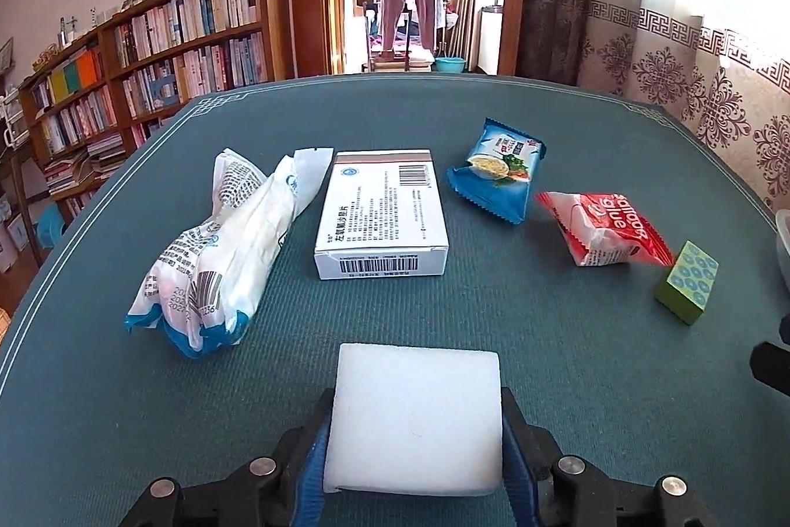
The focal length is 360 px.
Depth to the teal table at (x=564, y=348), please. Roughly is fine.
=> ~15 cm
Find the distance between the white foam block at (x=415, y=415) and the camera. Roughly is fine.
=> ~10 cm
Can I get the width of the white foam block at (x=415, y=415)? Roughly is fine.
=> ~5 cm
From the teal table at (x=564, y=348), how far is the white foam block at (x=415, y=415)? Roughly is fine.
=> ~9 cm
